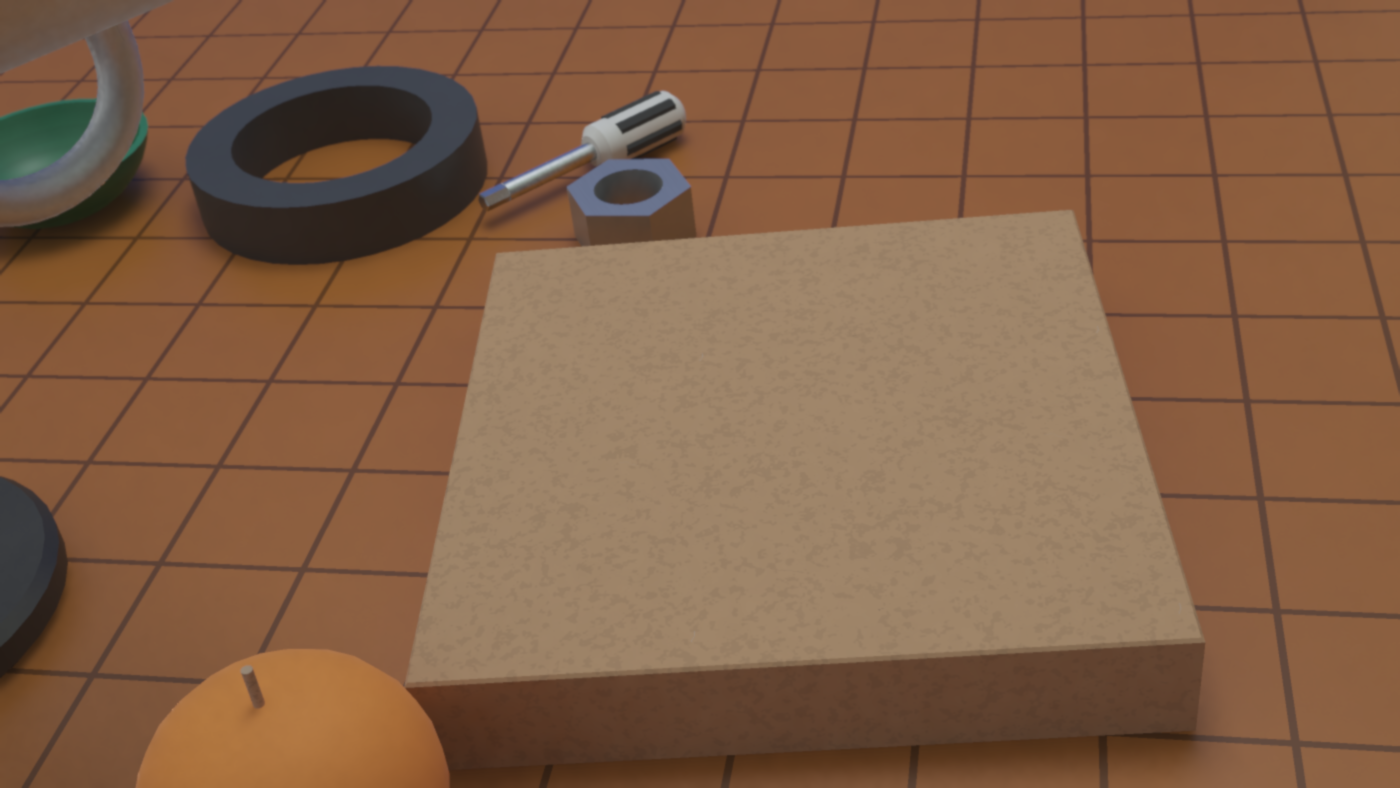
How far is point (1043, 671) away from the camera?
39.0cm

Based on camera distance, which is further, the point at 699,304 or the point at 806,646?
the point at 699,304

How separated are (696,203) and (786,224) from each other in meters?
0.038

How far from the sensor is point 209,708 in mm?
355

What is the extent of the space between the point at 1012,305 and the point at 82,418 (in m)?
0.297

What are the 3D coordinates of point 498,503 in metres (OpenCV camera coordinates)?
(-0.053, 0.029, 0.446)

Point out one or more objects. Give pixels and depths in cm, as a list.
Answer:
- nut [631, 203]: 61.2 cm

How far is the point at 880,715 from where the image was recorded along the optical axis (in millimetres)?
400

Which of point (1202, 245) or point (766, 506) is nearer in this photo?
point (766, 506)

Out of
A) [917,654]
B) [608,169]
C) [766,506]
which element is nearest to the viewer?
[917,654]

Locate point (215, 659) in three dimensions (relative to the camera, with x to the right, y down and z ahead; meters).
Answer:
(-0.129, 0.071, 0.454)

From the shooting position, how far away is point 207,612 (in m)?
0.469

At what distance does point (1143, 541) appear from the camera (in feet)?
1.347

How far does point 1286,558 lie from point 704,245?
19.9 centimetres

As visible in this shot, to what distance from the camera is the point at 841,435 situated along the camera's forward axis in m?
0.455

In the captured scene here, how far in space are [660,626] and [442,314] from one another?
208 millimetres

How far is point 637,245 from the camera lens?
542 millimetres

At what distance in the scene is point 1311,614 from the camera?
1.404 ft
